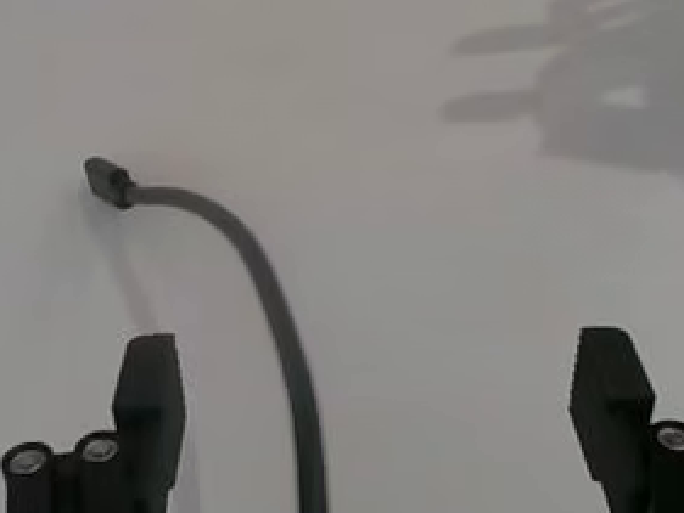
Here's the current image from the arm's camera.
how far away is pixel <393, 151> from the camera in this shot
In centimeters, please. Looks like 33.0 centimeters.
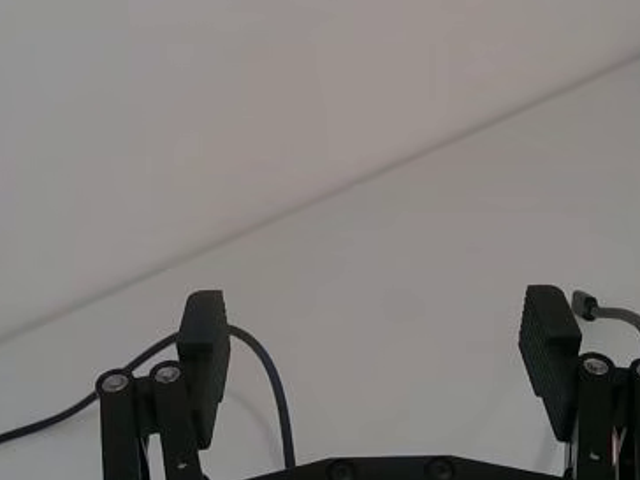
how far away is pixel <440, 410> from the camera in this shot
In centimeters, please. Looks like 36.0 centimeters.
